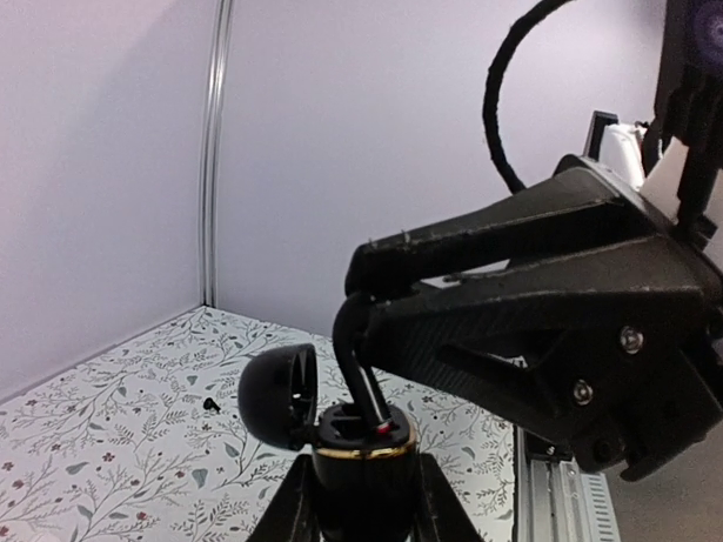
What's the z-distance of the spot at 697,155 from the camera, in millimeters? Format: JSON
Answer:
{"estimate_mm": 78}
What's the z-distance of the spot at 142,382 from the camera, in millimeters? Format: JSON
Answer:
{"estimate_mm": 563}
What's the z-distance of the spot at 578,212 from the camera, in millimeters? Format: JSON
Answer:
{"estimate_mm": 91}
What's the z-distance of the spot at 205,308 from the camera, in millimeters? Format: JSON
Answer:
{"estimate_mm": 895}
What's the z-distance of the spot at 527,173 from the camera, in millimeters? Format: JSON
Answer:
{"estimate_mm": 680}
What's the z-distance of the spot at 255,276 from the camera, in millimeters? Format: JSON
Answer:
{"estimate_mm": 911}
